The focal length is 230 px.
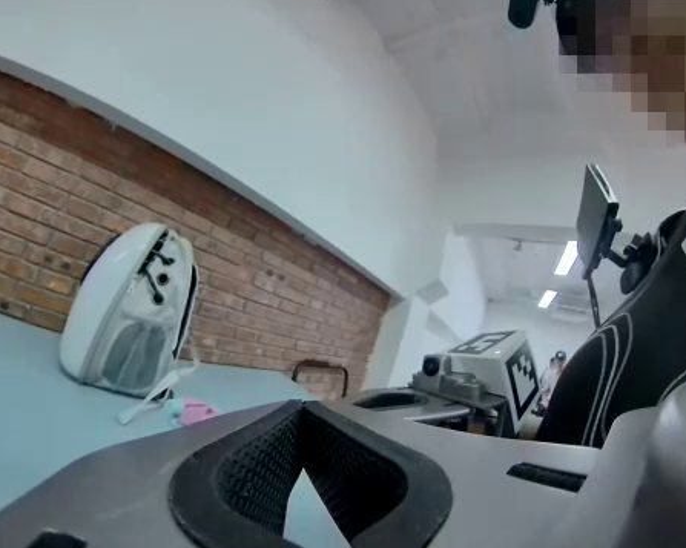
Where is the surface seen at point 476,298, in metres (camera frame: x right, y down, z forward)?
(2.598, 0.443, 4.329)

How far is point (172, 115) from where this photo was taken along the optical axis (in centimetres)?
50.3

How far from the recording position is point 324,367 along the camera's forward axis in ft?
4.442

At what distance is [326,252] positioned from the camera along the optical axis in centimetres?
126.6

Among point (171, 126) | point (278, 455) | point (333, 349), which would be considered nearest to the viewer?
point (278, 455)

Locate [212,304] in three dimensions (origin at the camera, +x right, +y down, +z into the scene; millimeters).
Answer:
(-499, 116, 793)

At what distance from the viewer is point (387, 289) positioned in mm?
1632

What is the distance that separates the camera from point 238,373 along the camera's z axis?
81.1 cm

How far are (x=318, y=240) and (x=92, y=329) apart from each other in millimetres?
930

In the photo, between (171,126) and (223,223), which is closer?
(171,126)

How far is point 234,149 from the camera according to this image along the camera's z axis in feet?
2.223

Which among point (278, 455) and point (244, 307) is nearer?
point (278, 455)

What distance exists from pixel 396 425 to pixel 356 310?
148.6 centimetres

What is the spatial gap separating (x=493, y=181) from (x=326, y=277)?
165.0 cm

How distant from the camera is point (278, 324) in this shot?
1.055 metres

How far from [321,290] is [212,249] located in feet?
2.108

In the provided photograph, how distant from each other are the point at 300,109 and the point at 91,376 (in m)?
1.152

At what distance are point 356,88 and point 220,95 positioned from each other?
2.853ft

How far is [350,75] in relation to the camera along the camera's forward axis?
44.05 inches

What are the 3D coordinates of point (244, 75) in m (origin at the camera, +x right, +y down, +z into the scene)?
(-0.322, -0.742, 0.661)

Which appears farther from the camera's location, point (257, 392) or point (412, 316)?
point (412, 316)

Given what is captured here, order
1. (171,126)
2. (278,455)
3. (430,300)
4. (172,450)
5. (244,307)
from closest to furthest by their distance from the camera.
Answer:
(172,450)
(278,455)
(171,126)
(244,307)
(430,300)

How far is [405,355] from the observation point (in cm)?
180.8
